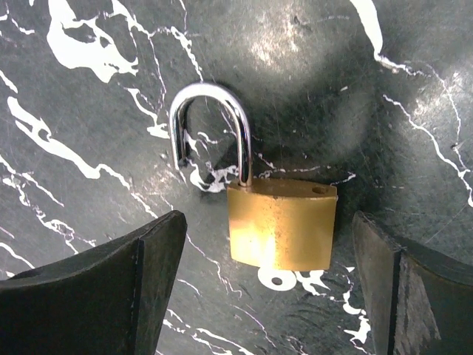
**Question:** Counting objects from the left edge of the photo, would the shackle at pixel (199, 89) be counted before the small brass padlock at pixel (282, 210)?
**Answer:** yes

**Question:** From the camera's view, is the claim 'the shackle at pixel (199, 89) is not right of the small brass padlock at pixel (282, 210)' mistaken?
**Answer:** no

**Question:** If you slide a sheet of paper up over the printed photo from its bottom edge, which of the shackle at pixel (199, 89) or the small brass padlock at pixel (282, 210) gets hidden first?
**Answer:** the small brass padlock

